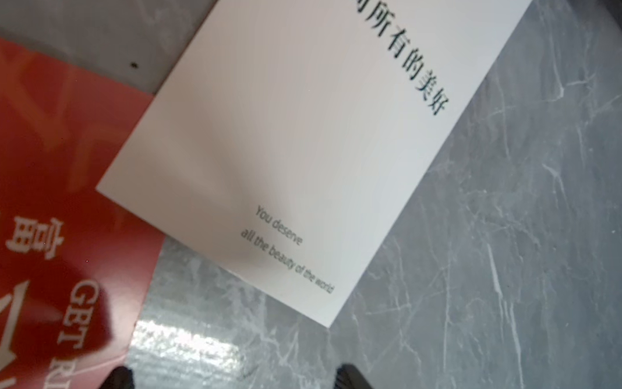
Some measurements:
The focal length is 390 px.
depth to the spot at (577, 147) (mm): 201
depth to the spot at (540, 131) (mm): 182
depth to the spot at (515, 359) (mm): 224
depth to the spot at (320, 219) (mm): 126
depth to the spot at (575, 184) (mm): 210
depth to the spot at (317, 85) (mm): 112
